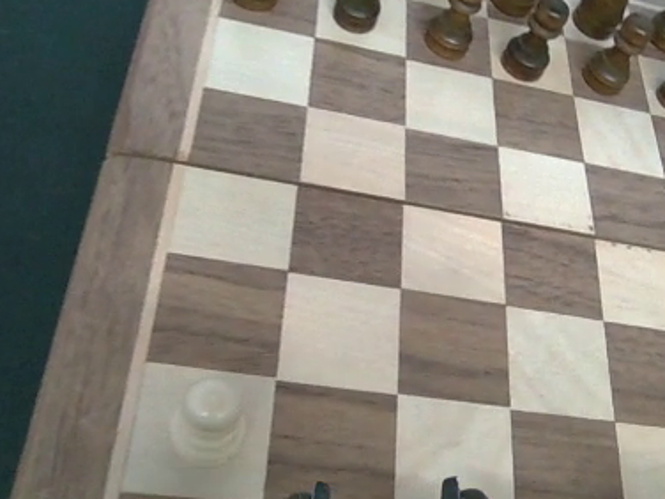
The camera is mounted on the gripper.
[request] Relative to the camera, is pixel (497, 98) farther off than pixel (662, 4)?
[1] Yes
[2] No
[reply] [2] No
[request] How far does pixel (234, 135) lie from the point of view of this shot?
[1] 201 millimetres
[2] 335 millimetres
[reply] [1] 201 millimetres
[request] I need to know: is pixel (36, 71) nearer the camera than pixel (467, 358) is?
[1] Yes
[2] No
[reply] [2] No
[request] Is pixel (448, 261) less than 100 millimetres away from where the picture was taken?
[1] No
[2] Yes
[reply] [1] No
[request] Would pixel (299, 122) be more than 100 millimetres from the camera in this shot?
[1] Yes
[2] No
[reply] [1] Yes
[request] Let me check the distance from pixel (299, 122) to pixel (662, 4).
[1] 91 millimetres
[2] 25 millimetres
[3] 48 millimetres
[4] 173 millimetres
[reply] [4] 173 millimetres
